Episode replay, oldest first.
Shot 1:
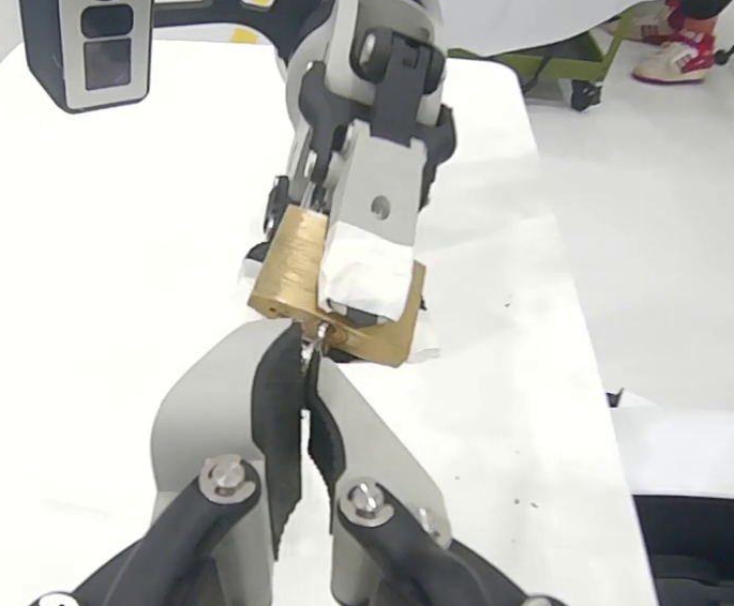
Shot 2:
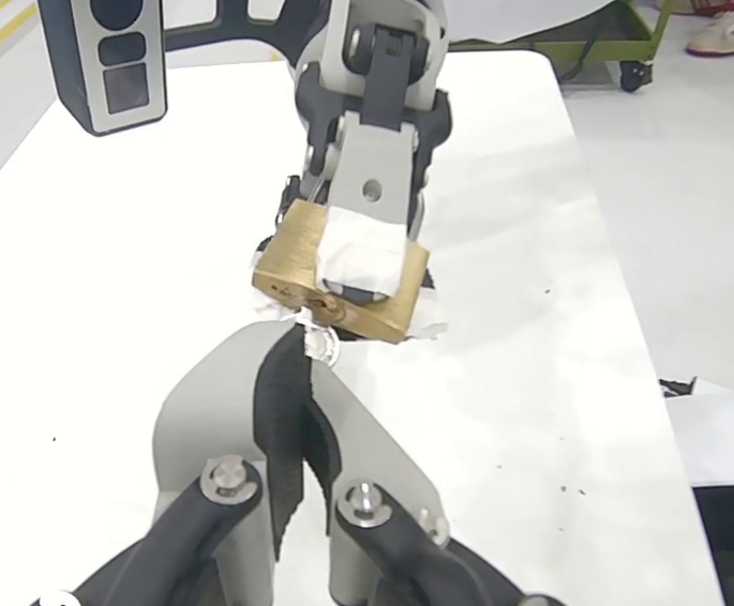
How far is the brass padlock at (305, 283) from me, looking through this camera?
Around 5.4 in.
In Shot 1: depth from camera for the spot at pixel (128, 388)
Around 12.2 in.
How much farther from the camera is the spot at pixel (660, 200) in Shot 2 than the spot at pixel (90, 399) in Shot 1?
45.8 in.
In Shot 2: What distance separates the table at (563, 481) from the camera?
Around 11.4 in.
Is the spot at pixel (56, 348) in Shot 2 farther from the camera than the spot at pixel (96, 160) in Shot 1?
No.
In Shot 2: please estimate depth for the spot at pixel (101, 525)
Around 10.5 in.
